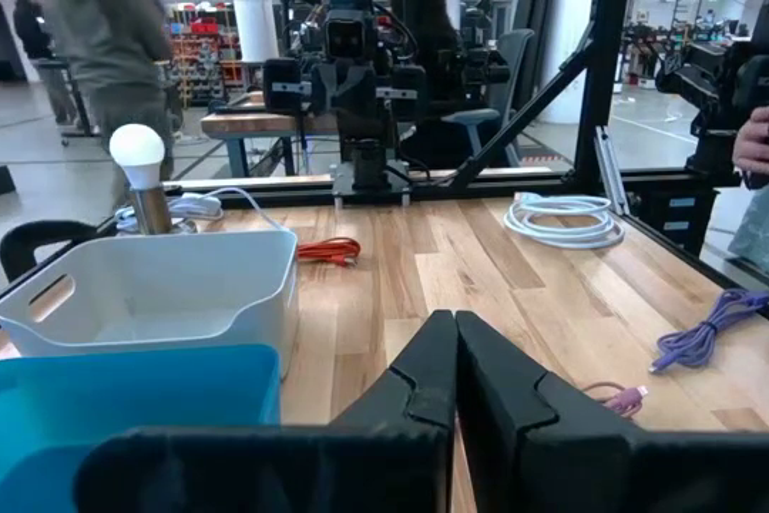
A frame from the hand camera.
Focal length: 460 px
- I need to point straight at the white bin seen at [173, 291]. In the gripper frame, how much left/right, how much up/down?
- Aligning the claw with the white bin seen at [173, 291] in the gripper frame takes 251 mm left and 130 mm down.
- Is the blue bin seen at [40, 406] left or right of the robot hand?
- The answer is left.
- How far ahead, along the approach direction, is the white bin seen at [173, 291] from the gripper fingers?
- 324 mm ahead.
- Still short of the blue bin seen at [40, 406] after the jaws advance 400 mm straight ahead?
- no
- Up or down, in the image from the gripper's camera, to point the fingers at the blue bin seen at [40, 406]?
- It has to go down to point at the blue bin seen at [40, 406].
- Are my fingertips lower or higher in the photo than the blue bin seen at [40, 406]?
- The fingertips are higher in the photo.
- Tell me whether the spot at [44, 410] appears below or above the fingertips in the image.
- The spot at [44, 410] appears below the fingertips in the image.
